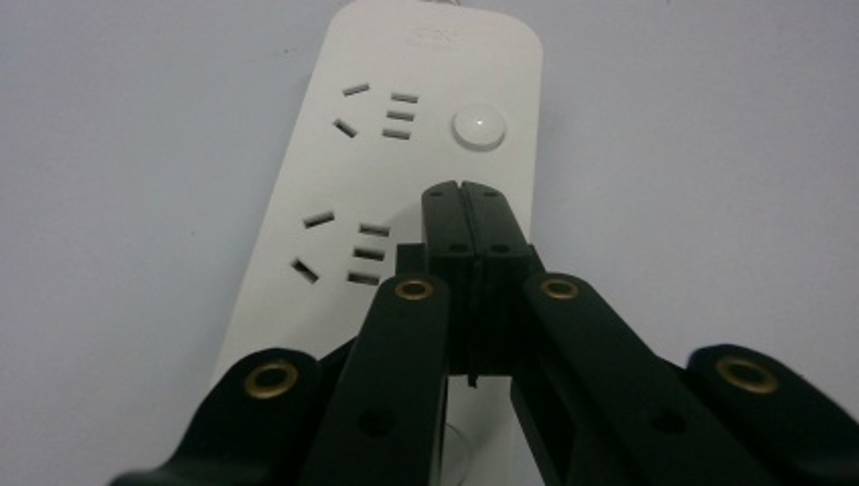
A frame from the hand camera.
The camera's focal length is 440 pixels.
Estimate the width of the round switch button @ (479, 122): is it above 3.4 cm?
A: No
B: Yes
A: No
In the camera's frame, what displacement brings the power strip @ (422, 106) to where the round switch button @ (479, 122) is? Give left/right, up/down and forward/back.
Right 1.6 cm, down 0.6 cm, back 0.3 cm.
